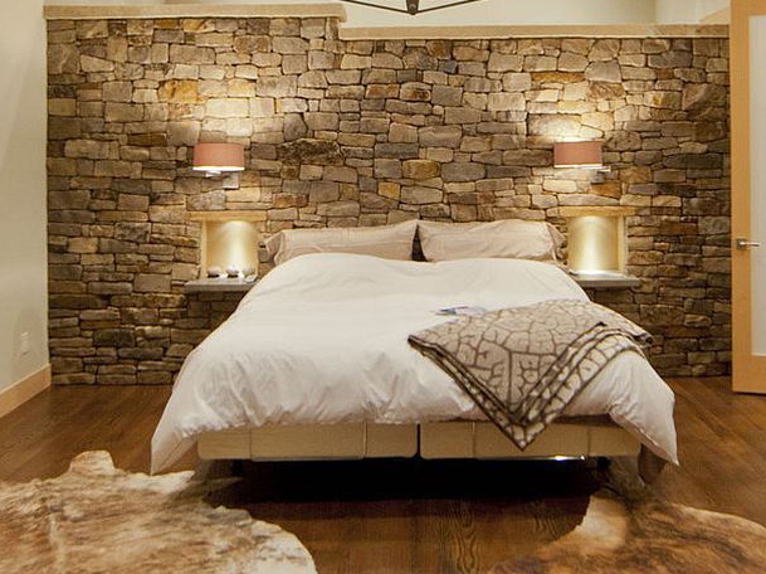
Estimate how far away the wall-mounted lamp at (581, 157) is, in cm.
525.8
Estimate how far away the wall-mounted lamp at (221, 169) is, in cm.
515.2
